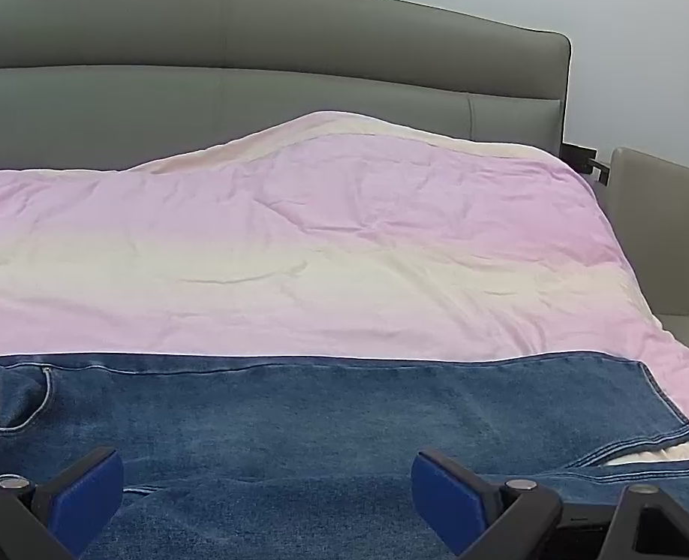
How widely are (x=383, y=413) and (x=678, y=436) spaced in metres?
0.415

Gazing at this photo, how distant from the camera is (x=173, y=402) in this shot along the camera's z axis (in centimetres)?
55.1

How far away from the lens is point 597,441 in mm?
591

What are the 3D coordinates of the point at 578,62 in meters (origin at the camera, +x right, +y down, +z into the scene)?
(0.767, -0.699, 1.596)

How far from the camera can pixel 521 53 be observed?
4.744 feet

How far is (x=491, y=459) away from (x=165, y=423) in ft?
1.120

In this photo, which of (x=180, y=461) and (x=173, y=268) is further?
(x=173, y=268)

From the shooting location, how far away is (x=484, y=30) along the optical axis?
142.0cm

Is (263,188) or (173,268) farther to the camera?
(263,188)

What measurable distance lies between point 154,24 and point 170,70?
0.437 feet

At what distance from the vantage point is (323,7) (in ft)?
4.292

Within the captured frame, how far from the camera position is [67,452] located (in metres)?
0.450

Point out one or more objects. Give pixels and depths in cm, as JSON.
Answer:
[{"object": "grey headboard", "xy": [227, 76], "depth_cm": 129.4}]

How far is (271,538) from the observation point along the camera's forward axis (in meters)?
0.373

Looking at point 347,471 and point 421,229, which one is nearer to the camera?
point 347,471

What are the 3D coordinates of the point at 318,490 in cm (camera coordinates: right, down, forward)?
(-1.7, 16.3, 41.5)

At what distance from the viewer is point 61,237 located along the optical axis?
0.832m

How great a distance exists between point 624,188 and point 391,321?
35.52 inches
